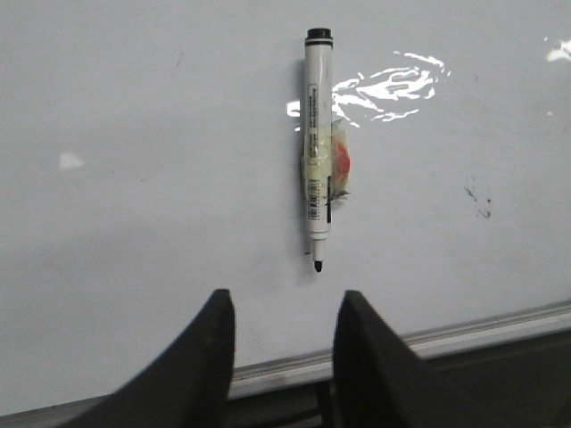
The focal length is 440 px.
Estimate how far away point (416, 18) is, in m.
0.259
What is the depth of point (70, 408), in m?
0.289
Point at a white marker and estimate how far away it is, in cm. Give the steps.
Pixel: (318, 167)
Edge pixels: (318, 28), (318, 271)
Size in the image = 271 − 28 = 243 px
Physical size ≈ 13.9 cm
Depth = focal length × physical size ÷ size in the image = 440 × 13.9 ÷ 243 = 25.2 cm
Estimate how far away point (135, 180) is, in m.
0.267
